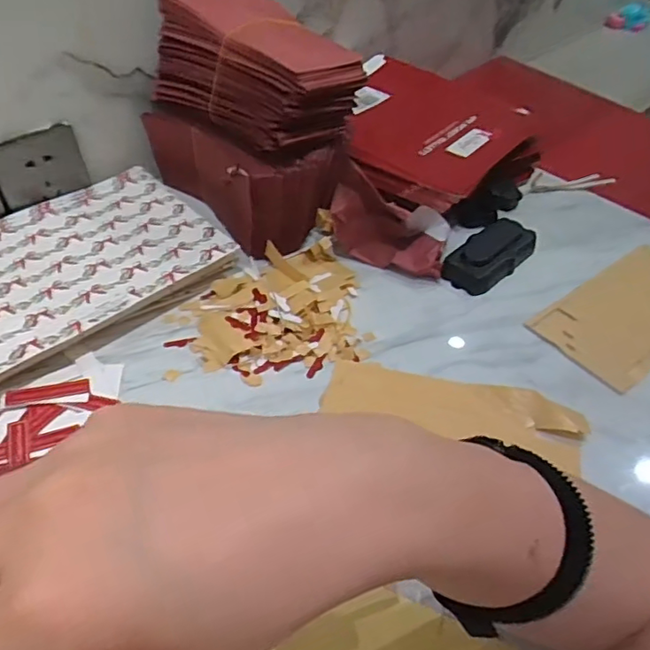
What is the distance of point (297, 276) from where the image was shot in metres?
0.531

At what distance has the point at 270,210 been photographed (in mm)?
531

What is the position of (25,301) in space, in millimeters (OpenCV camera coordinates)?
(-250, -20, 484)

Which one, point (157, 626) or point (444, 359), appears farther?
point (444, 359)

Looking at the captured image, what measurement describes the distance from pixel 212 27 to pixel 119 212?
19.4 centimetres

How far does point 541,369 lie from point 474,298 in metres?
0.090

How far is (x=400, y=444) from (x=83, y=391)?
34.4 centimetres

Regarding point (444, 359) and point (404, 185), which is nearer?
point (444, 359)

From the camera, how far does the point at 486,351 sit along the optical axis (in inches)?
19.51

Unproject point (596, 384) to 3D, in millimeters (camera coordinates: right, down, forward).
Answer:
(220, 48, 469)

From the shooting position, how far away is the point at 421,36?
0.891 metres

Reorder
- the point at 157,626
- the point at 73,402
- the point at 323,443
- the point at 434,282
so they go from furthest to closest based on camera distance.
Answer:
the point at 434,282 → the point at 73,402 → the point at 323,443 → the point at 157,626

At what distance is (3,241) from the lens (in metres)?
0.536

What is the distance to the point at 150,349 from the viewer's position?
490 millimetres

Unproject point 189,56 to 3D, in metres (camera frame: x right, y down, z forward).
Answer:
(-0.125, -0.247, 0.533)

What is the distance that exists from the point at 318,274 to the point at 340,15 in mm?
379

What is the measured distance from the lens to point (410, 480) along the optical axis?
0.177m

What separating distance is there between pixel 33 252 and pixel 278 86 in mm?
267

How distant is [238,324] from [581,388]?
288 mm

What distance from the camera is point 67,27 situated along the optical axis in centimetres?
54.1

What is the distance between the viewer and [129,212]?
573 mm

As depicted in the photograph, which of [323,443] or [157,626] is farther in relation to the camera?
[323,443]

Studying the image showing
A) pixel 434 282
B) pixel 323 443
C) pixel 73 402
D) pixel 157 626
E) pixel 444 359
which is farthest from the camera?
pixel 434 282
